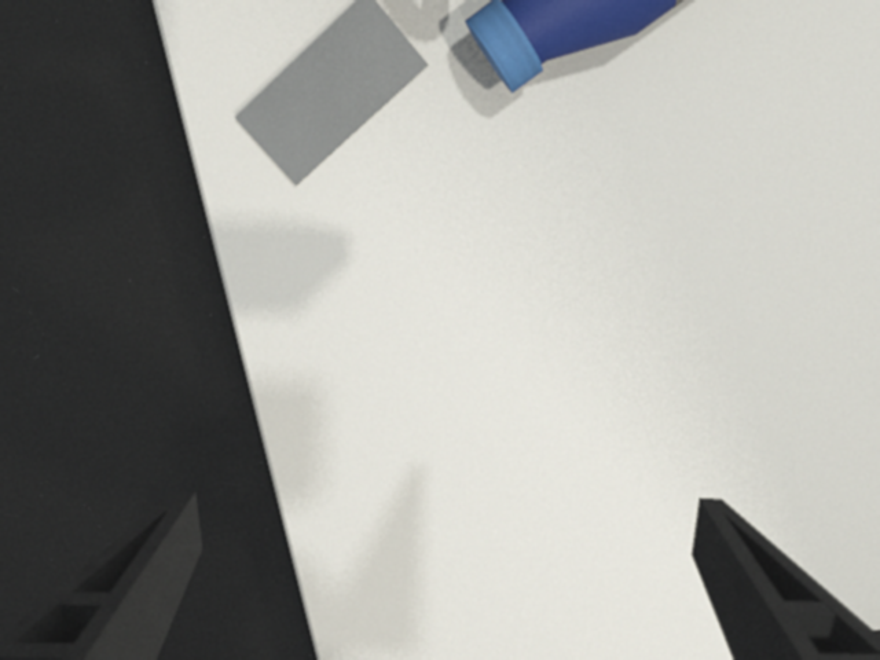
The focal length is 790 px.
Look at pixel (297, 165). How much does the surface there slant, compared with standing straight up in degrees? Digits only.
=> 90
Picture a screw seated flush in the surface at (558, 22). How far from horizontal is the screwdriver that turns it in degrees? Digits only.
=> 64
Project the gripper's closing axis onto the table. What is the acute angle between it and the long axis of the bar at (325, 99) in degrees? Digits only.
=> 41
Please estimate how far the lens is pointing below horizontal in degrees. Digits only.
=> 74
